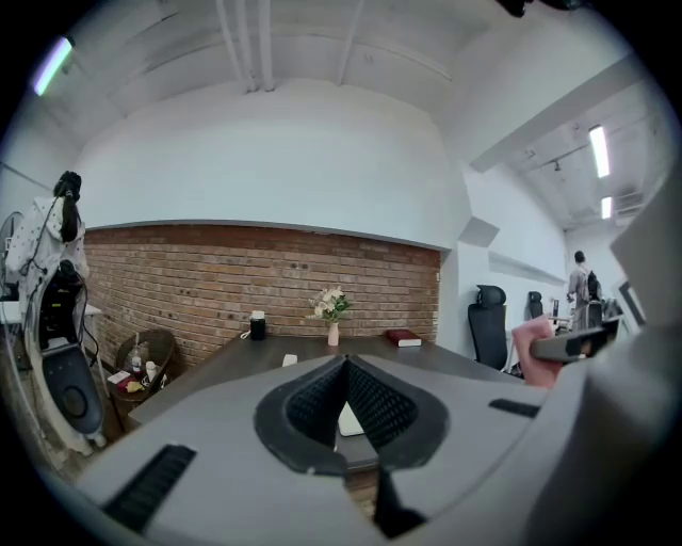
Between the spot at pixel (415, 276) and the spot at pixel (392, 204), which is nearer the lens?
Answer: the spot at pixel (392, 204)
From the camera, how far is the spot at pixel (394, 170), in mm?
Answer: 1037 millimetres
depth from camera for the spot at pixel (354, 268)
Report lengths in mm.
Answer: 1070 millimetres
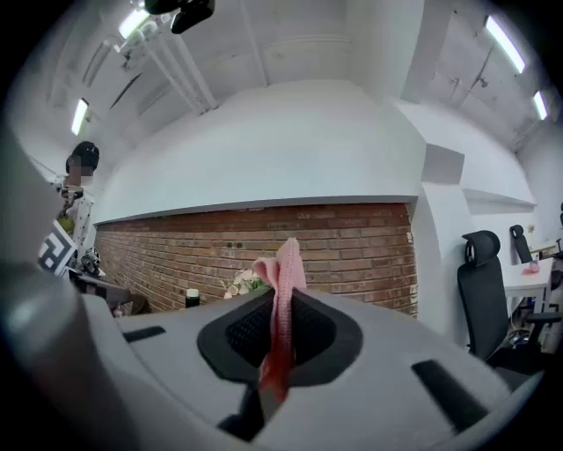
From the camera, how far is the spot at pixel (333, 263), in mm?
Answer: 661 millimetres
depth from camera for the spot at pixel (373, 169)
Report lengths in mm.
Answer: 639 millimetres
